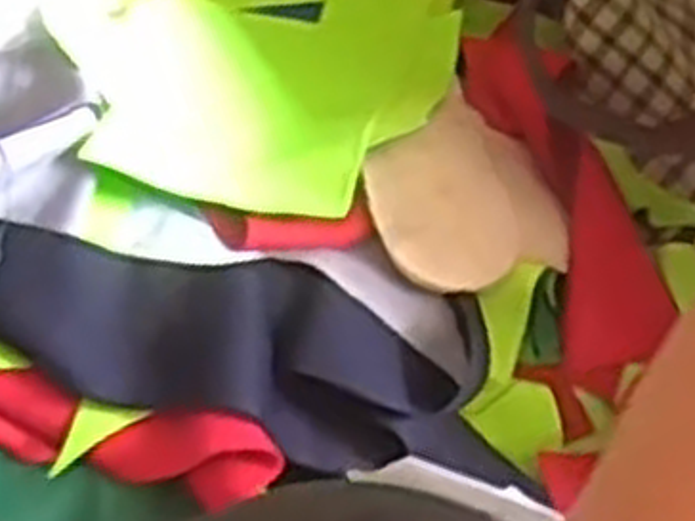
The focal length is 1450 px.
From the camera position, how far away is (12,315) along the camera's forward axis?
1.894 ft

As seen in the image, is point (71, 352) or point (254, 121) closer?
point (71, 352)

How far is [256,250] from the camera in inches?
24.34

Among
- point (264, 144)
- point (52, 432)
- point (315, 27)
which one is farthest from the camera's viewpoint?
point (315, 27)

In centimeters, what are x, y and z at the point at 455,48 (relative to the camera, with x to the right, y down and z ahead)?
(5.3, -10.5, 71.1)

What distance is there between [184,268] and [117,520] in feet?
0.339

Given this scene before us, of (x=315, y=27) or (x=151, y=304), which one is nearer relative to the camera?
(x=151, y=304)

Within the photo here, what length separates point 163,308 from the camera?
593mm

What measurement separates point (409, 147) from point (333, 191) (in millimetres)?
55

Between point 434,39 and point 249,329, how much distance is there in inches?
7.84

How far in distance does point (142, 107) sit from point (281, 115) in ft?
0.251

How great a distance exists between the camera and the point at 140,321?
1.934 ft

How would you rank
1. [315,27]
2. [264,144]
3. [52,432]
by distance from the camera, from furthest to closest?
[315,27] → [264,144] → [52,432]

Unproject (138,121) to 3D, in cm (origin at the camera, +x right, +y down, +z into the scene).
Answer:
(-8.8, -5.9, 61.2)

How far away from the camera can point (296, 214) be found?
614 mm

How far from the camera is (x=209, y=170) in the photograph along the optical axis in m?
0.613

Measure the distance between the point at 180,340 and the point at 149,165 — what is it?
7.4 centimetres

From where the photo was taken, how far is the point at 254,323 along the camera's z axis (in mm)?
599

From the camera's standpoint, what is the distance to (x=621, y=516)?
0.197 meters

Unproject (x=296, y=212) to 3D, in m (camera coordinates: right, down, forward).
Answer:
(-0.021, -0.020, 0.614)

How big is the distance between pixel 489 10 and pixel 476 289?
17.4 centimetres

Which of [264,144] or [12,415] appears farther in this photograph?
[264,144]

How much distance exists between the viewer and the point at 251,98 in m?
0.669
